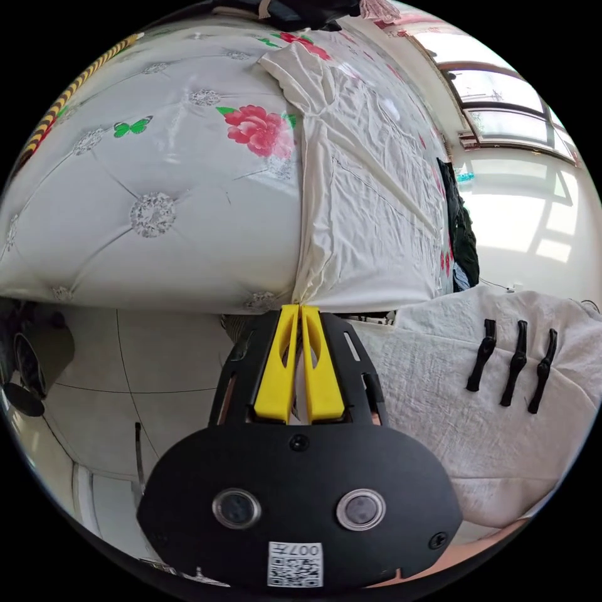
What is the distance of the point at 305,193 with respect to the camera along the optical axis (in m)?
0.14

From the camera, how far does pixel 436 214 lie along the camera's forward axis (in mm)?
425

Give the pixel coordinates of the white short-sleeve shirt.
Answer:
[370, 207]

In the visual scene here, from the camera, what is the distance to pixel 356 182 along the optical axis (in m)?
0.19

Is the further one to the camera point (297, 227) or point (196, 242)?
point (297, 227)

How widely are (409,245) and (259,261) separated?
1.003 ft

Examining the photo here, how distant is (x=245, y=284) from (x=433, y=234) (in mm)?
553

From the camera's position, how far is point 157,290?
8.8 centimetres

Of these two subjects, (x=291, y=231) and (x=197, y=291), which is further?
(x=291, y=231)

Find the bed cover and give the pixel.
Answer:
[150,207]

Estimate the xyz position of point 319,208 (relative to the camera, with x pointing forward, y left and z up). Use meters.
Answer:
(0.152, -0.016, 0.092)

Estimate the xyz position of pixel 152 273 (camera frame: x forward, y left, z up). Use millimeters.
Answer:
(82, 91, 20)

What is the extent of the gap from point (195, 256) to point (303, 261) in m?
0.09

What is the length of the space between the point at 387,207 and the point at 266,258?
23.3 centimetres

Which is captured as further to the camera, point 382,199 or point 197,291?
point 382,199

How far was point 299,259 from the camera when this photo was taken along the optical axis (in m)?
0.15

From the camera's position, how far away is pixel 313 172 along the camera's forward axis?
142 mm

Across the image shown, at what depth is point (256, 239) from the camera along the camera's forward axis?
0.12 metres

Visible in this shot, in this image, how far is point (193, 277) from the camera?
0.10m
